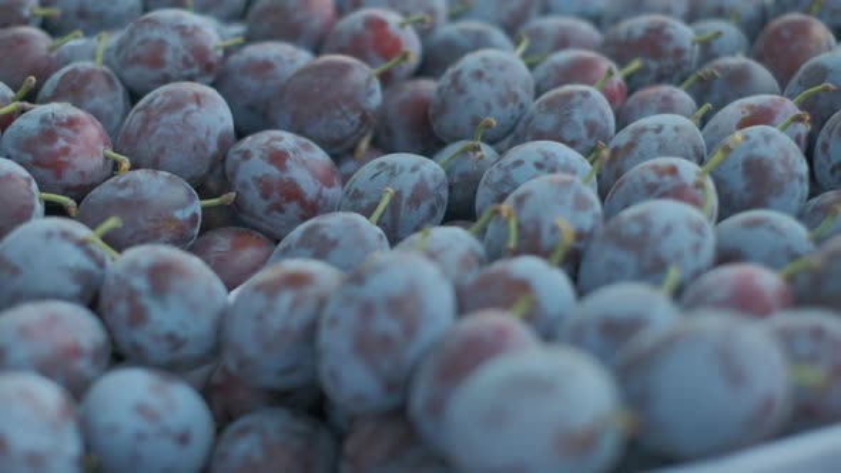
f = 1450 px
Operator: Out of the plum with dark spot near (706,385) and the spot at pixel (187,279), which is closer in?
Robot: the plum with dark spot near (706,385)
Operator: What is the distance between the plum stem near (798,267) and the plum with dark spot near (706,385), measured point to point?
Robot: 7.5 cm
Operator: Please determine whether the spot at pixel (753,180) is closer to the camera than the plum stem near (798,267).
Robot: no
Operator: Tell me the distance between the spot at pixel (741,178) and the spot at pixel (187,279).
Robot: 19.3 cm
Operator: dist the spot at pixel (753,180) to the spot at pixel (749,294)?
Robot: 10.7 cm
Operator: please estimate depth for the spot at pixel (741,178)
Robot: 49.6 cm
Operator: Distance of the spot at pixel (749,294) from the lens?
Robot: 39.5 cm
